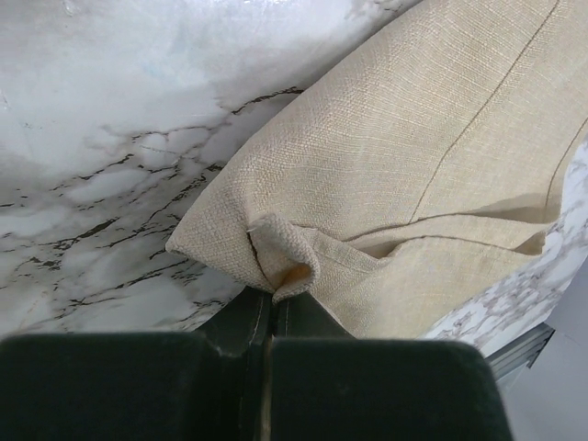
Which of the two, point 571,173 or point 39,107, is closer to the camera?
point 39,107

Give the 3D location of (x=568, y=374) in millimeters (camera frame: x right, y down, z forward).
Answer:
(439, 241, 574)

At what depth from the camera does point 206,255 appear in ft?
0.367

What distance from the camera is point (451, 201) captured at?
0.732ft

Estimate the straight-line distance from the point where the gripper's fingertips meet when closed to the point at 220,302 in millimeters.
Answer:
40

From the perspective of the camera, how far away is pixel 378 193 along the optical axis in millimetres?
181

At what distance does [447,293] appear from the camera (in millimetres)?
278

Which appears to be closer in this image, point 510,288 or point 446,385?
point 446,385

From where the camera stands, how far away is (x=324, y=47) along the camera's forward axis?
132 millimetres

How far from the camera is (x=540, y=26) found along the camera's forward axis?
17.9 cm

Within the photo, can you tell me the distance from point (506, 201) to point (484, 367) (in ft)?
0.882

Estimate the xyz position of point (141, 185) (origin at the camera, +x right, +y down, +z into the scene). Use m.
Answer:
(-0.053, -0.014, 0.122)

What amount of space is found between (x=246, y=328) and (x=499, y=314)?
42.2 centimetres

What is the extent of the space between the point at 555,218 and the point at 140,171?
0.993 ft

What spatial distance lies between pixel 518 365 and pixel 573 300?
147mm

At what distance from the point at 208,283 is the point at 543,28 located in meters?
0.209

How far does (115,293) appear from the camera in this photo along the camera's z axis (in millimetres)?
137

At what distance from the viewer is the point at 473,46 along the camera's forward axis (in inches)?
6.38

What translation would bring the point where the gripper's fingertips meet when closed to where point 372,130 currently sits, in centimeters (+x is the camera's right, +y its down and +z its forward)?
(3.9, -5.8, 0.3)

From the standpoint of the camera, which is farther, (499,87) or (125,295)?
(499,87)

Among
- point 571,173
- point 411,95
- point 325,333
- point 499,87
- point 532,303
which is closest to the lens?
point 325,333

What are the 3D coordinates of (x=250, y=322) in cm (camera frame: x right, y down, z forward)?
(-1.1, 2.3, 8.5)

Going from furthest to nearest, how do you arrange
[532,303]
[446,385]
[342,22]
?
1. [532,303]
2. [342,22]
3. [446,385]

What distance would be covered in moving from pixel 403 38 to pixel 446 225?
0.131 metres

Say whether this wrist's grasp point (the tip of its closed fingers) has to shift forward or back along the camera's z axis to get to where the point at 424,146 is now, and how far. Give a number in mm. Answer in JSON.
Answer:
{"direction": "forward", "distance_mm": 31}

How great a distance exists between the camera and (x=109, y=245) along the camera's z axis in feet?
0.416

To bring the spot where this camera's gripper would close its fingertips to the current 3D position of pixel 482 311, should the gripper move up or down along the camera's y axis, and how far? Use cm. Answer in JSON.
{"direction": "down", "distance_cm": 7.3}
